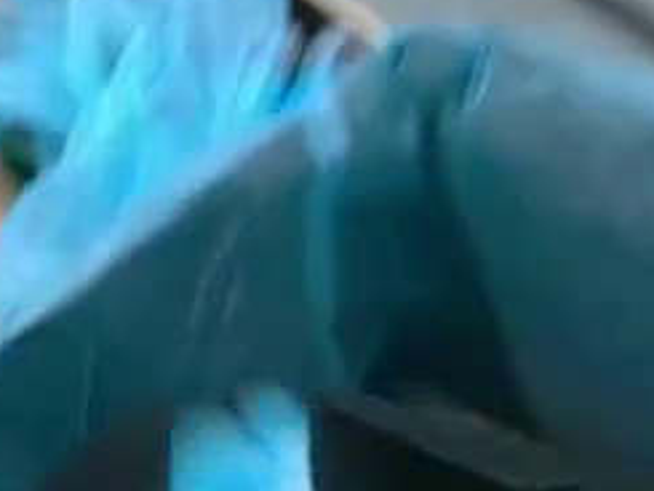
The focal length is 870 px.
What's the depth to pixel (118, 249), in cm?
Depth: 20.5 centimetres.
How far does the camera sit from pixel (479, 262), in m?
Roughly 0.264 metres.
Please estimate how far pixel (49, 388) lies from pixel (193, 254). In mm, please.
approx 49 millimetres
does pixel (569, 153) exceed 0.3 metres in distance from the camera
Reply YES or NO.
NO
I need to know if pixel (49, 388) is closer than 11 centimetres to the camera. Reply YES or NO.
NO
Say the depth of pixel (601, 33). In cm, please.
About 171.0 centimetres from the camera.
